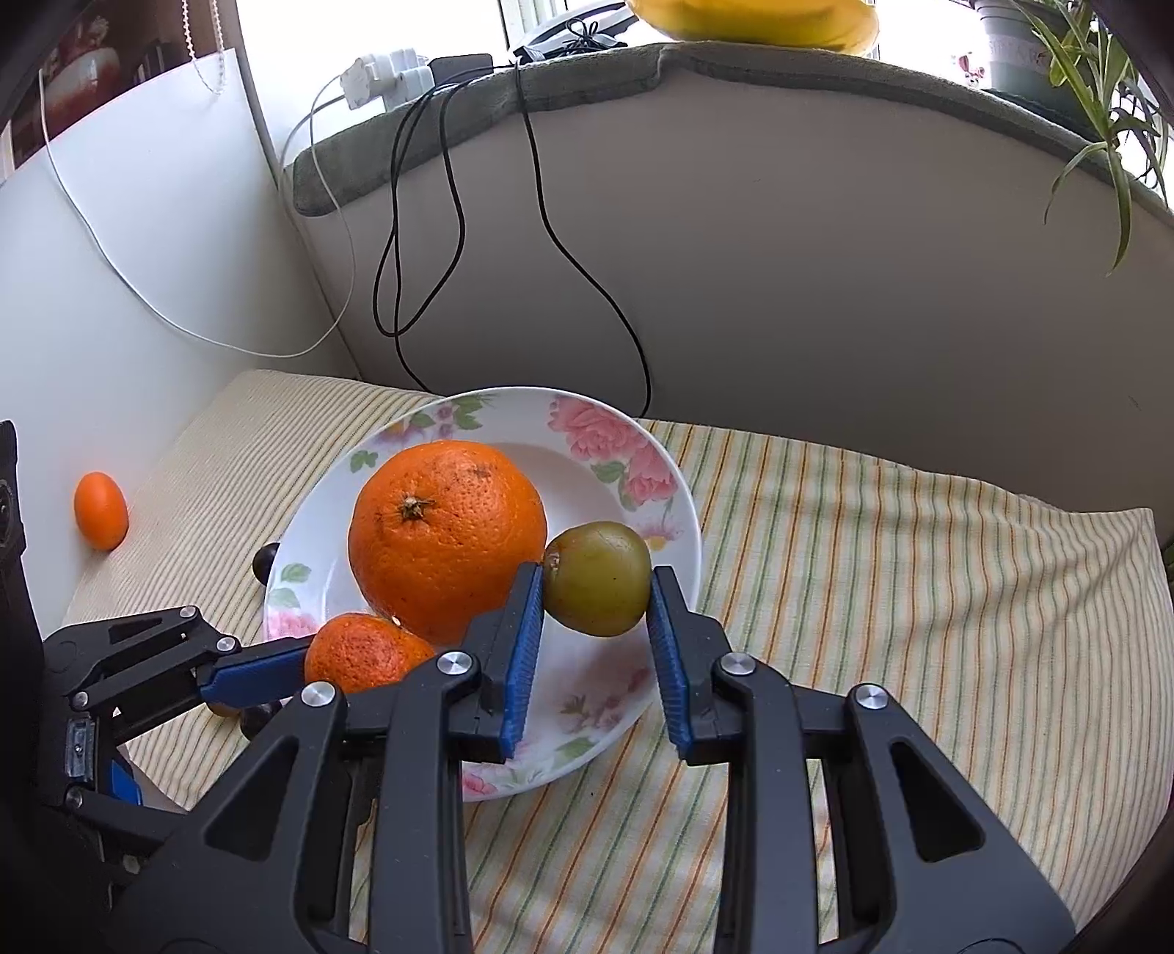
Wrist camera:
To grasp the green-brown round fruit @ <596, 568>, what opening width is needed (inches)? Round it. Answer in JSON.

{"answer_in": 1}

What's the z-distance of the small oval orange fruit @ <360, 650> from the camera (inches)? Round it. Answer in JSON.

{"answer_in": 4}

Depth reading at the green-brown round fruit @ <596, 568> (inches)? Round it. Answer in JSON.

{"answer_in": 4}

